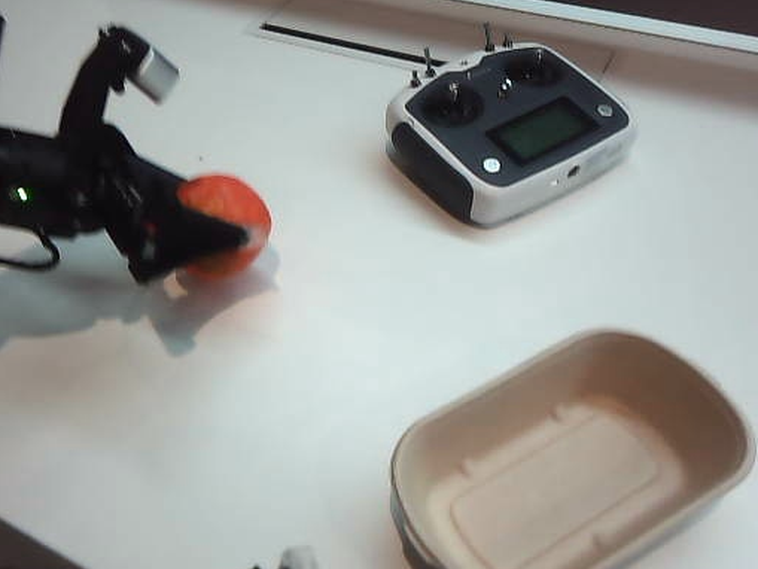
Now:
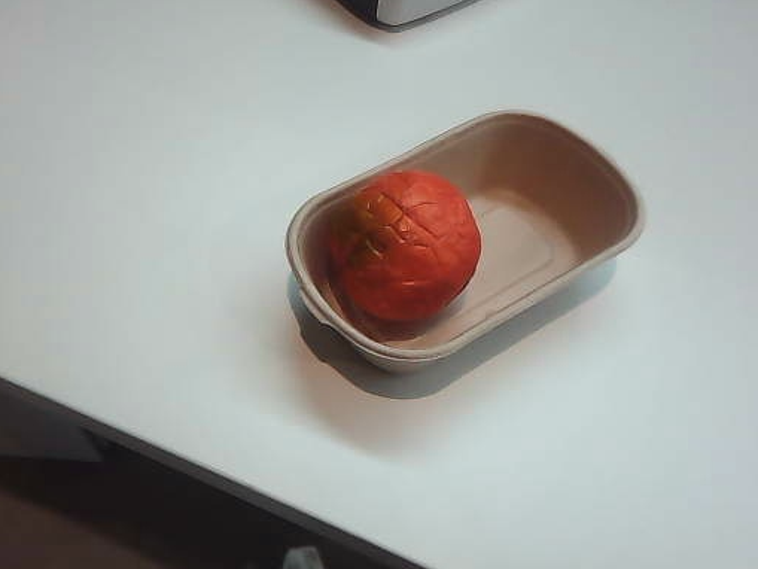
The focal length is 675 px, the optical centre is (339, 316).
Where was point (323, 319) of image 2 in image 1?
[431, 561]
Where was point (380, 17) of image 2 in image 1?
[474, 218]
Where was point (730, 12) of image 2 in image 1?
out of view
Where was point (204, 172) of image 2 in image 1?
[312, 376]
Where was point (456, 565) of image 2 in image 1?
out of view
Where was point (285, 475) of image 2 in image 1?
out of view
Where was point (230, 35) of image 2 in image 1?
[335, 236]
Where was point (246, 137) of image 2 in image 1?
[351, 340]
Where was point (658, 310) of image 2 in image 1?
out of view
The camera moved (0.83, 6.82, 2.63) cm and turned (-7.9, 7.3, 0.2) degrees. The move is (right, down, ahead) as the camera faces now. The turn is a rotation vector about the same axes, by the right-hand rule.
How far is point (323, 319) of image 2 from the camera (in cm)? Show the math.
Same point in image 1: (431, 561)
Lens distortion: small
With the camera's turn undone = (431, 561) rotated by (7.9, -7.3, -0.2) degrees = (343, 458)
Disparity in y = 458 − 319 = 139 px
Pixels from centre = 458 − 316 = 142 px
Depth = (focal length × move down − pixels from centre × move ahead) / disparity = (675 × 6.82 − 142 × 2.63) / 139 = (4603.5 − 373.46) / 139 = 4230.04 / 139 = 30.4 cm
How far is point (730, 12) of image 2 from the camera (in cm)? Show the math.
Same point in image 1: out of view, so can't triangulate
Estimated depth ≈ 53.5 cm
